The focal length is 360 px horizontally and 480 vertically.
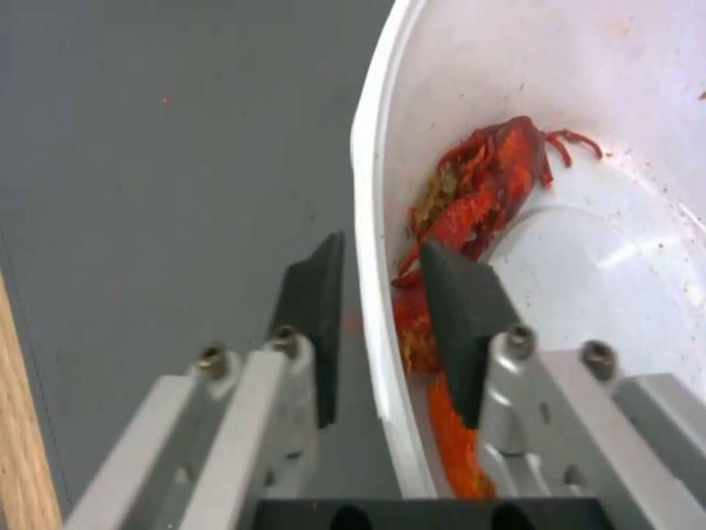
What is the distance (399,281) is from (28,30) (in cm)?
21.5

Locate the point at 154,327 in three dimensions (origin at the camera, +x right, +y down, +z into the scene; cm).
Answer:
(-8.4, 2.0, 14.9)

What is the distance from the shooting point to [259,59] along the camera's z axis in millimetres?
197

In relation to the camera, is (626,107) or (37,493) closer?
(37,493)

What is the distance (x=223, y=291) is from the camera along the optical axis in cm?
15.7

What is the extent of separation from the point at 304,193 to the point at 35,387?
0.12 meters

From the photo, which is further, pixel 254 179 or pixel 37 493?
pixel 254 179

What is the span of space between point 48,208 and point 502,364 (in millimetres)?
191

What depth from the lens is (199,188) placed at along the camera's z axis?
0.559ft

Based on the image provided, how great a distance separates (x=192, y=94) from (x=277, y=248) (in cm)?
8.0

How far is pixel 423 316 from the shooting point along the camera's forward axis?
15.0 centimetres

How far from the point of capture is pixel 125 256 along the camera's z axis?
0.514 ft

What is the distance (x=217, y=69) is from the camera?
7.55 inches

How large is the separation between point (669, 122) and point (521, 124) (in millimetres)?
77

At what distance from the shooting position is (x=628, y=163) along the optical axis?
0.19m

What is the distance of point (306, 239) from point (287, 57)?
0.09 metres

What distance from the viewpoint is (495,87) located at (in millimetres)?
166

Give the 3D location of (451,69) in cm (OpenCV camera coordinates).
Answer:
(3.9, -6.0, 14.6)

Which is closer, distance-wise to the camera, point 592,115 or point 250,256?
point 250,256

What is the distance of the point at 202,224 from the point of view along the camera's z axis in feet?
0.54

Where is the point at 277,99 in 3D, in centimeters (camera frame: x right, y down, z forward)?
(-4.1, -6.6, 19.0)

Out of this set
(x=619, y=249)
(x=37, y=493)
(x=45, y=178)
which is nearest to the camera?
(x=37, y=493)

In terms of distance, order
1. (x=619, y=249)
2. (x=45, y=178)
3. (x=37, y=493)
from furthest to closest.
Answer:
1. (x=619, y=249)
2. (x=45, y=178)
3. (x=37, y=493)
